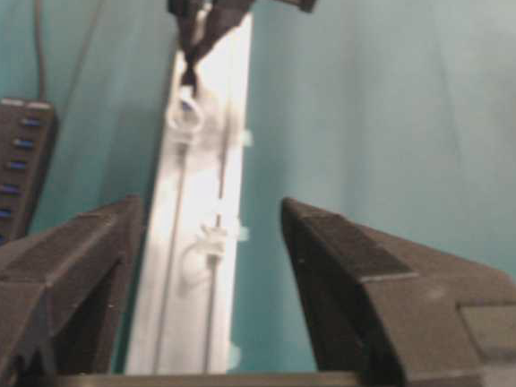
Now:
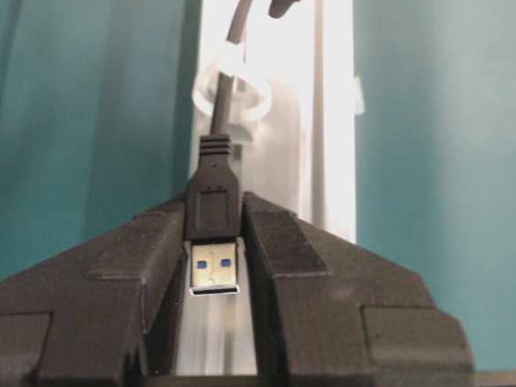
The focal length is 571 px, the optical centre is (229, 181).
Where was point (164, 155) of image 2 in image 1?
[148, 154]
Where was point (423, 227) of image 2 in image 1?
[280, 197]
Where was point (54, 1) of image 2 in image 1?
[95, 78]
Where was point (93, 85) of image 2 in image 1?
[113, 119]
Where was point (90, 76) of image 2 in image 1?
[112, 114]
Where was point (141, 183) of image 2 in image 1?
[135, 165]
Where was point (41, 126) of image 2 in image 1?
[83, 135]
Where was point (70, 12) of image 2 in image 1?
[103, 84]
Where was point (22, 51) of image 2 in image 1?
[75, 99]
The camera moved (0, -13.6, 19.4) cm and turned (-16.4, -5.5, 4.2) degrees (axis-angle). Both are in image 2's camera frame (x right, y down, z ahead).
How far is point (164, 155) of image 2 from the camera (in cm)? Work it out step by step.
In image 1: (148, 154)
Lens distortion: small
Corrected for the turn = (148, 154) rotated by (16.4, 5.5, -4.2) degrees = (193, -11)
Disparity in y = -11 - 155 = -166 px
Pixels from centre = -11 - 181 = -192 px
Depth = (focal length · move down - pixels from centre · move ahead) / disparity = (571 · (-13.6) - (-192) · 19.4) / (-166) = (-7765.6 - (-3724.8)) / (-166) = -4040.8 / (-166) = 24.3 cm
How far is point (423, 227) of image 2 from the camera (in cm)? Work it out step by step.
In image 1: (280, 197)
Lens distortion: small
Corrected for the turn = (280, 197) rotated by (16.4, 5.5, -4.2) degrees = (334, 23)
Disparity in y = 23 - 227 = -204 px
Pixels from centre = 23 - 181 = -158 px
Depth = (focal length · move down - pixels from centre · move ahead) / disparity = (571 · (-13.6) - (-158) · 19.4) / (-204) = (-7765.6 - (-3065.2)) / (-204) = -4700.4 / (-204) = 23.0 cm
